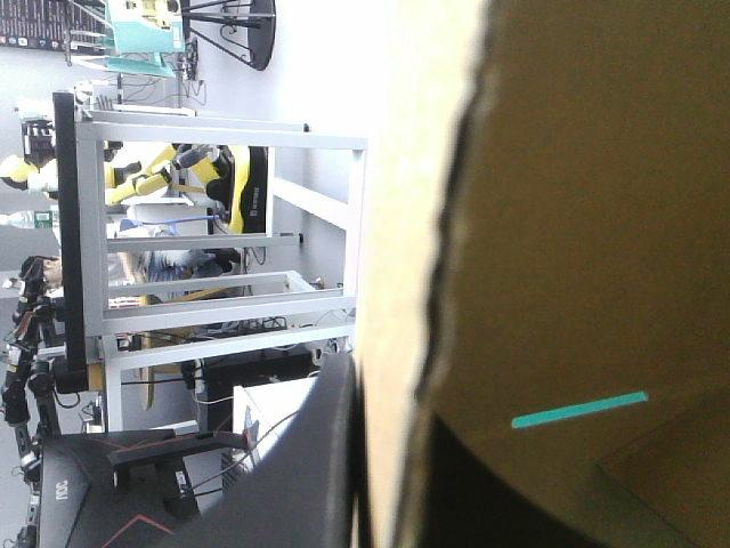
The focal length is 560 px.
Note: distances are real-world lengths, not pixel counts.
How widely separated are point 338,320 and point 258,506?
225.3cm

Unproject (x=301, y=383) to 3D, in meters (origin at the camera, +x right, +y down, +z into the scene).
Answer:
(-0.201, 0.467, 1.913)

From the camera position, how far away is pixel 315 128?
2.744 metres

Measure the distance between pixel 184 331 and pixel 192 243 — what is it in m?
1.006

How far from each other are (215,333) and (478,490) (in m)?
2.243

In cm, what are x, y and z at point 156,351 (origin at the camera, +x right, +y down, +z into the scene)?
(-66.9, 34.7, 185.9)

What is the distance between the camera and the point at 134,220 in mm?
3517

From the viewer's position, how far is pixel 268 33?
3239 mm

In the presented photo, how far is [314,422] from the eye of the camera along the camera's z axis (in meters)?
0.087

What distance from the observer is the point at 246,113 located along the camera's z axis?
3783mm

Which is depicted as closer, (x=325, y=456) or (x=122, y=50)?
(x=325, y=456)

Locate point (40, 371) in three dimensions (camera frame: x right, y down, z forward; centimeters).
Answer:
(-96.4, 38.1, 171.5)

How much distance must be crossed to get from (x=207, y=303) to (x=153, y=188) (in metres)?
1.756

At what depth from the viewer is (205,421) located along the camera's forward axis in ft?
6.971

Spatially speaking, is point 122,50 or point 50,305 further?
point 122,50

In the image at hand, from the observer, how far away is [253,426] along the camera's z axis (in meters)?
1.662

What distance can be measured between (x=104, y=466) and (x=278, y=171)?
79.39 inches

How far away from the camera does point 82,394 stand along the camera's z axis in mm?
1890

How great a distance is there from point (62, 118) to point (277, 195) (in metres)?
1.613

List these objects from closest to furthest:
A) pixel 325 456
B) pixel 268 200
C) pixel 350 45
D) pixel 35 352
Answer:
pixel 325 456 < pixel 35 352 < pixel 350 45 < pixel 268 200

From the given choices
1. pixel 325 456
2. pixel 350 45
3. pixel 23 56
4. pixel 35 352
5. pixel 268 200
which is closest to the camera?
pixel 325 456

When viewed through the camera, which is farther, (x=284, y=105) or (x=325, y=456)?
(x=284, y=105)

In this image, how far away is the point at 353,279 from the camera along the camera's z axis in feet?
7.189
